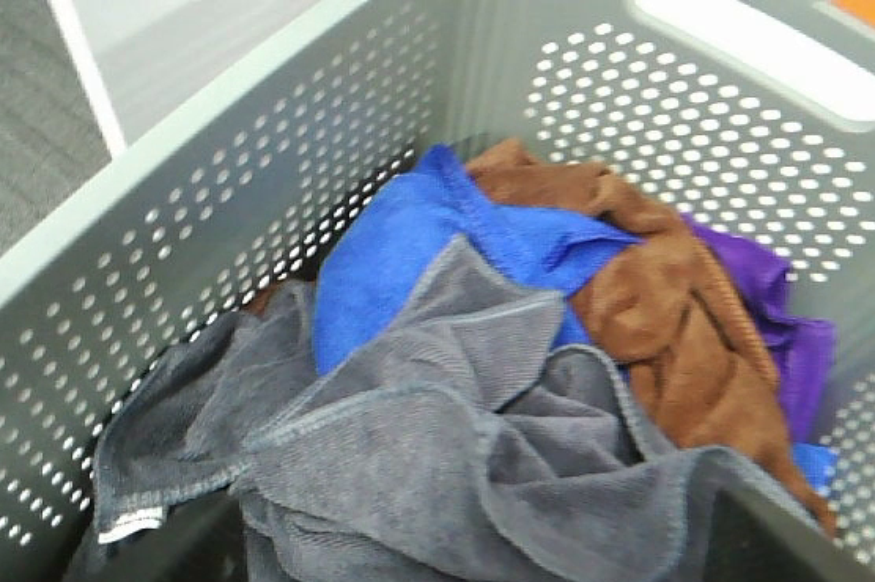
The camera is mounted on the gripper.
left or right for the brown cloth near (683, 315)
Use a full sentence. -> Measured against the claw, the brown cloth near (683, 315) lies right.
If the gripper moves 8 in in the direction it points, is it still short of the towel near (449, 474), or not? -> Nope
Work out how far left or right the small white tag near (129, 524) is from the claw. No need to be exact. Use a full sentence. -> Measured left/right from the fingertips, the small white tag near (129, 524) sits 5 in left.
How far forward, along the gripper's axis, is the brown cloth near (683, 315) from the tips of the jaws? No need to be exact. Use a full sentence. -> Looking down the gripper's axis, the fingertips are behind the brown cloth near (683, 315) by 9 in.
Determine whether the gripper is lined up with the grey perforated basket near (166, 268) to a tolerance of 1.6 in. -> Nope
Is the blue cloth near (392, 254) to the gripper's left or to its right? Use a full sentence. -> To grasp the blue cloth near (392, 254), the jaws have to slide left.
